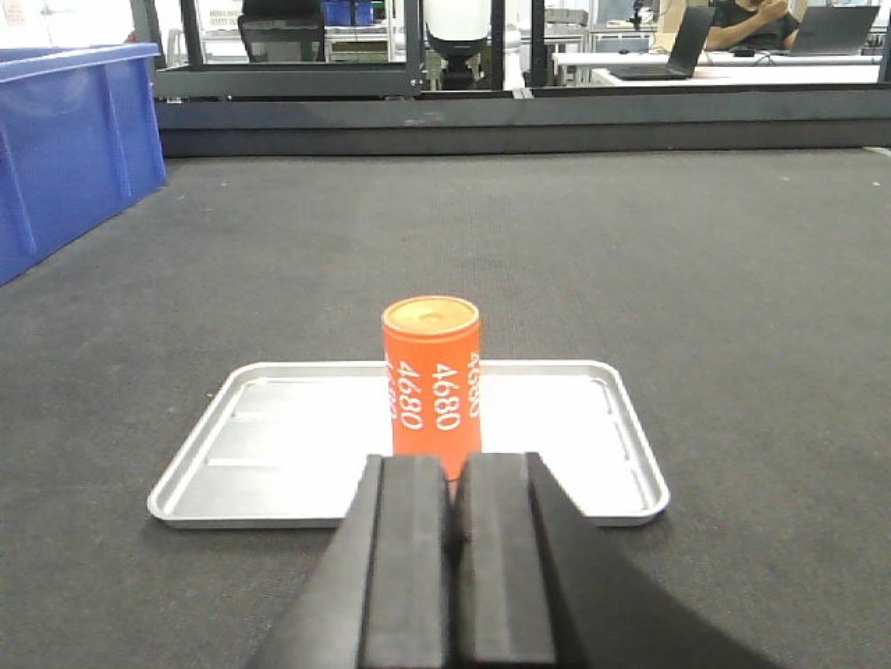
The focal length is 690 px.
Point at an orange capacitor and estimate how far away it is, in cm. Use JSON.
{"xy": [429, 375], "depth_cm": 30.5}
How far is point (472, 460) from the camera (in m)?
0.112
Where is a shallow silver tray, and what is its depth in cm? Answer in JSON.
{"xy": [279, 462], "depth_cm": 35.5}
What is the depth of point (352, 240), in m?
0.687
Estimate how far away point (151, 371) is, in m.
0.450
